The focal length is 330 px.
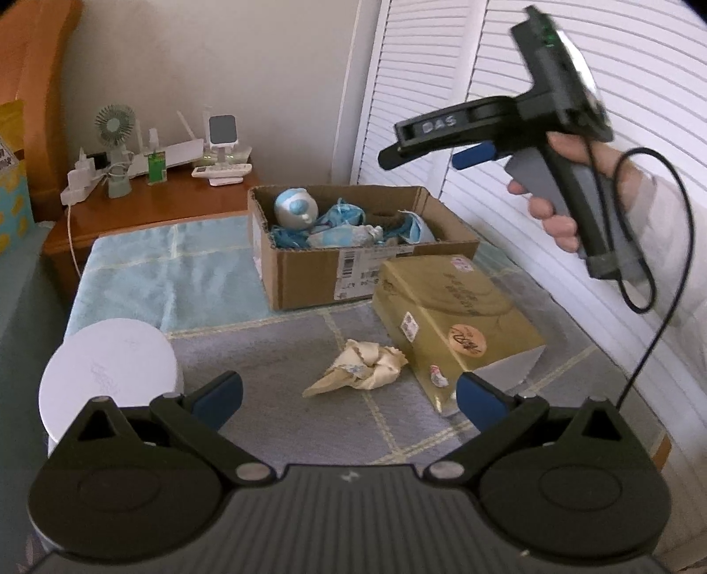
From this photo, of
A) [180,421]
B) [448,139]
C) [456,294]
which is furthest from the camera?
[456,294]

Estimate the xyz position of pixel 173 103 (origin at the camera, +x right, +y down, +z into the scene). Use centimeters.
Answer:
(-48.0, -52.6, 68.8)

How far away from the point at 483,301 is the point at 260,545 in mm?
256

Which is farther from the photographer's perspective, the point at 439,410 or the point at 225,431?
the point at 439,410

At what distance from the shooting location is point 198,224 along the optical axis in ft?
1.324

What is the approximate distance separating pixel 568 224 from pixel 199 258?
1.181 ft

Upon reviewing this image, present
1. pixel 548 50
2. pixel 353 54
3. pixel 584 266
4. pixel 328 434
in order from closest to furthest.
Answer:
pixel 548 50 → pixel 328 434 → pixel 584 266 → pixel 353 54

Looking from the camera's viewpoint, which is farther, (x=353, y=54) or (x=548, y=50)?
(x=353, y=54)

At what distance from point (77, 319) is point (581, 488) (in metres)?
0.381

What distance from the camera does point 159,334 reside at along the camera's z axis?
6.90 inches

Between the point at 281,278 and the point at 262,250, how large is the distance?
0.044m

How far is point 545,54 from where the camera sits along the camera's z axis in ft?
0.395

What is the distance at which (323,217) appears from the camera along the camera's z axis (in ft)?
1.233

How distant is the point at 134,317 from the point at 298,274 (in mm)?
168

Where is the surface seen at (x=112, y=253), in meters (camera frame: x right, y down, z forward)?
(-0.299, -0.054, 0.334)

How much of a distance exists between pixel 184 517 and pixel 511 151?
0.263 metres

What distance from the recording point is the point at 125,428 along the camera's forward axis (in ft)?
0.210

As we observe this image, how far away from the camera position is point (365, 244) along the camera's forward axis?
0.323 metres

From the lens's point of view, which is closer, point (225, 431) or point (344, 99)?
point (225, 431)

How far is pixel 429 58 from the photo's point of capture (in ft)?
1.895

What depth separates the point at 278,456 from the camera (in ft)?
0.651

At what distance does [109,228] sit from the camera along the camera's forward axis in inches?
18.72

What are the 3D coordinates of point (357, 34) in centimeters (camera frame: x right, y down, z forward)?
(2.2, -76.9, 74.0)
